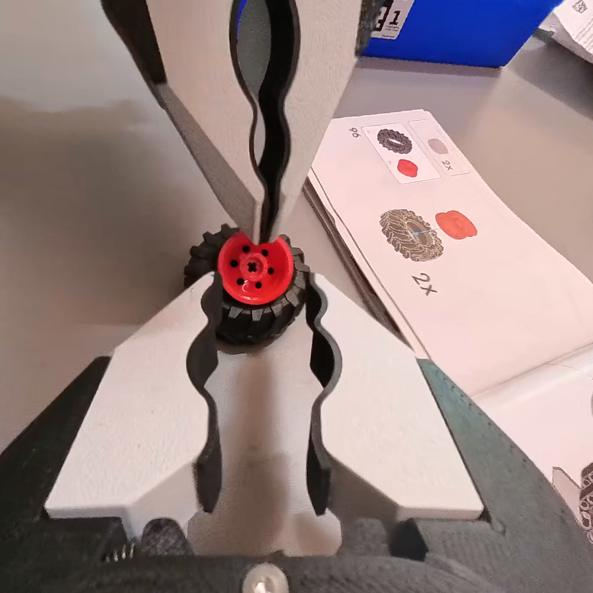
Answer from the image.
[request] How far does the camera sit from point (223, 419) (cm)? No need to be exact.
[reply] ~16 cm
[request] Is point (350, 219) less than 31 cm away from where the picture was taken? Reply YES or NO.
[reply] YES
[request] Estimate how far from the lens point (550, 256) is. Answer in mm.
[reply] ~250 mm
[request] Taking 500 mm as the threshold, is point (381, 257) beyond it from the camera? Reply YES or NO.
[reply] NO
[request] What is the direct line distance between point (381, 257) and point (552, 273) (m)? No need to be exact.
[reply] ~0.10 m
